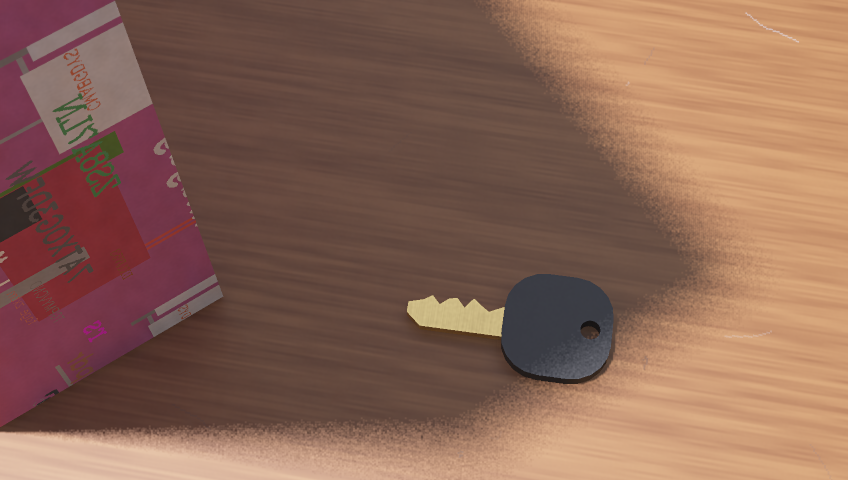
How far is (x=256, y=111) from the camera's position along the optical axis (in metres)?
0.309

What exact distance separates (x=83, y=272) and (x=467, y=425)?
0.263 ft

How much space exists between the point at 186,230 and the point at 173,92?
6.2 cm

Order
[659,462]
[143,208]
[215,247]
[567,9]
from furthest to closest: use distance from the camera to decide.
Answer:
[567,9] → [215,247] → [659,462] → [143,208]

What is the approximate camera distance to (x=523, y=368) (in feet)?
0.919

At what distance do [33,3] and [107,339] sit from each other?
0.103 m

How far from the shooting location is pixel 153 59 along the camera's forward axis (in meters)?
0.315

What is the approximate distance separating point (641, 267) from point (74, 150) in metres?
0.124

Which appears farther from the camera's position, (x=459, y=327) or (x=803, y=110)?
(x=803, y=110)

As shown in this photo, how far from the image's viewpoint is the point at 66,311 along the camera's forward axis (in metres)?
0.257

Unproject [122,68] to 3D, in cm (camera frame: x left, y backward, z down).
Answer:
(4.4, -20.9, -2.5)

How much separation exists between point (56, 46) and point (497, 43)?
0.138 meters

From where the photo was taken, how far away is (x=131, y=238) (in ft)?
0.819

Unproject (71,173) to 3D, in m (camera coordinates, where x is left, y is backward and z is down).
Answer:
(0.055, -0.223, -0.010)

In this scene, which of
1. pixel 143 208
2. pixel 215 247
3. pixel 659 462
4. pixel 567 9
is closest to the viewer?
pixel 143 208

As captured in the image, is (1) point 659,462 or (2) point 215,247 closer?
(1) point 659,462

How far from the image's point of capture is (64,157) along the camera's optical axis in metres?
0.218

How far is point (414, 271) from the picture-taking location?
0.293 metres

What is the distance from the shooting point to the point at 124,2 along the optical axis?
1.056ft

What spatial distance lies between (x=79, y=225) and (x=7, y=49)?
0.051 m

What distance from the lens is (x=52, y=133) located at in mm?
212

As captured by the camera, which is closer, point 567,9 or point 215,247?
point 215,247

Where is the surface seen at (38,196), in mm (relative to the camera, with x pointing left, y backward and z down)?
(60, -223, -7)
